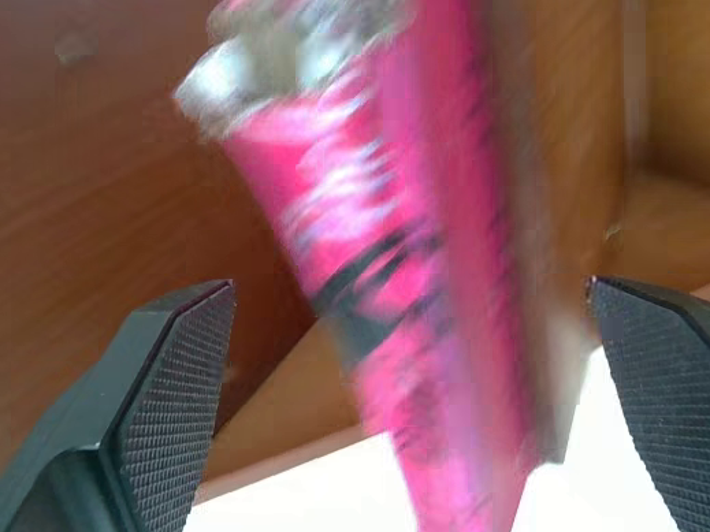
Input: In this image, which is closer: the spot at (x=450, y=528) or the spot at (x=196, y=374)?
Output: the spot at (x=196, y=374)
Input: Say whether the spot at (x=664, y=438) is located less than 13 cm from the camera that shot this.
Output: yes
Input: What's the camera depth reading for the spot at (x=164, y=402) in cm?
Output: about 7.4 cm
Input: For the spot at (x=339, y=249) and the spot at (x=115, y=497), whose distance to the camera is larger?
Output: the spot at (x=339, y=249)
